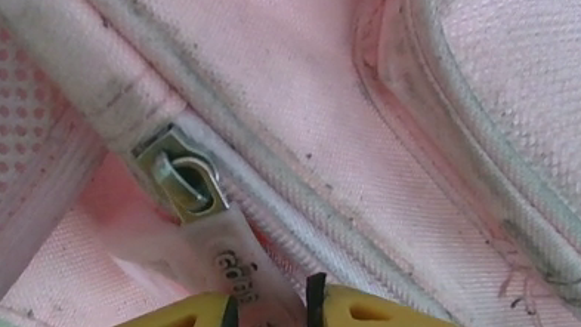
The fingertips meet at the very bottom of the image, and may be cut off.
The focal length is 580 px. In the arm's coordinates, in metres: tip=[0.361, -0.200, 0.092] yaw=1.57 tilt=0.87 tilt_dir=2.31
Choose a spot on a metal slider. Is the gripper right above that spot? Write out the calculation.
Metal slider: pixel (178, 172)
Going straight down, the gripper lands at: (268, 311)
Gap right in the image ~ -0.017 m
Gap up in the image ~ 0.023 m
Image right, in the arm's axes = (cos(yaw), sin(yaw)) = (cos(1.57), sin(1.57)) = (0.001, 1.000)
Image up, in the arm's axes = (-sin(yaw), cos(yaw)) = (-1.000, 0.001)
Move = gap right * image right + gap up * image up = -0.017 * (0.001, 1.000) + 0.023 * (-1.000, 0.001) = (-0.023, -0.017) m
Goal = tip + move = (0.361, -0.200) + (-0.023, -0.017) = (0.338, -0.217) m
Length of the move = sqrt((-0.023)**2 + (-0.017)**2) = 0.029 m
Lined up (within 0.02 m)? 0.029 >= 0.02, so no
